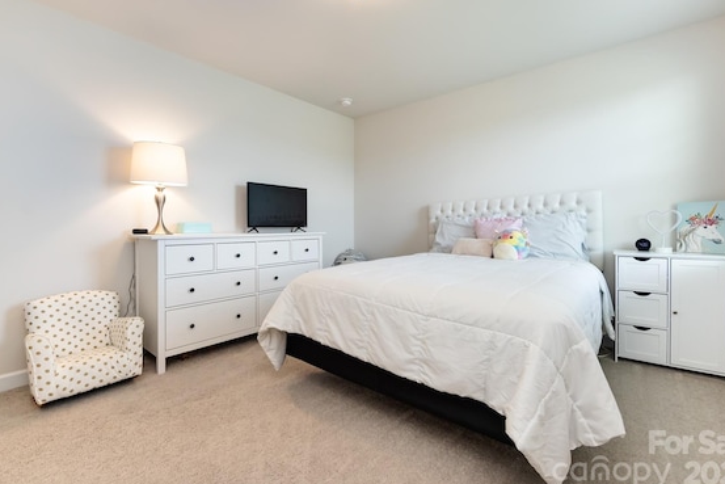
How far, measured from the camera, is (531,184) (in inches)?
127

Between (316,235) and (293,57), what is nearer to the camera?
(293,57)

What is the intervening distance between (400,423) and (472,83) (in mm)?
3221

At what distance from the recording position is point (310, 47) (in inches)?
106

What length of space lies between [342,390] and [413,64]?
276 centimetres

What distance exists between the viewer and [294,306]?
205 cm

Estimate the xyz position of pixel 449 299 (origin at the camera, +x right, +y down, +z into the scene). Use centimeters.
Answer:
(38, 25, 149)

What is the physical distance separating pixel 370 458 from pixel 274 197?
262 centimetres

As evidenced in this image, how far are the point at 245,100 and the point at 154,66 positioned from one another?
32.4 inches

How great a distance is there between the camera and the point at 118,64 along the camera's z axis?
253cm

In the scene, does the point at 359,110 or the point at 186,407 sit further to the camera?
the point at 359,110

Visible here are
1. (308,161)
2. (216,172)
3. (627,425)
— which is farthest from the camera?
(308,161)

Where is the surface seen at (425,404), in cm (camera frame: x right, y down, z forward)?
(29, 73, 156)

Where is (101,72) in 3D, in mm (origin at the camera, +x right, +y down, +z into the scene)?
(-1939, -1261, 2450)

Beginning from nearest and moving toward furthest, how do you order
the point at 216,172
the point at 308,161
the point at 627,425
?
the point at 627,425, the point at 216,172, the point at 308,161

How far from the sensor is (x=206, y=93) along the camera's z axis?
3031 mm

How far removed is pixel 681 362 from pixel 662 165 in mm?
1453

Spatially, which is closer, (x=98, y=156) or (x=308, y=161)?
(x=98, y=156)

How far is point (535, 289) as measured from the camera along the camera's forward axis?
1530 mm

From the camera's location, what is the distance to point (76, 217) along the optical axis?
2382mm

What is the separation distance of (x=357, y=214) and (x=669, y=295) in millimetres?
3287

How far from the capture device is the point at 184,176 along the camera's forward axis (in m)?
2.59

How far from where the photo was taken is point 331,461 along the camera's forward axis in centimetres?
149
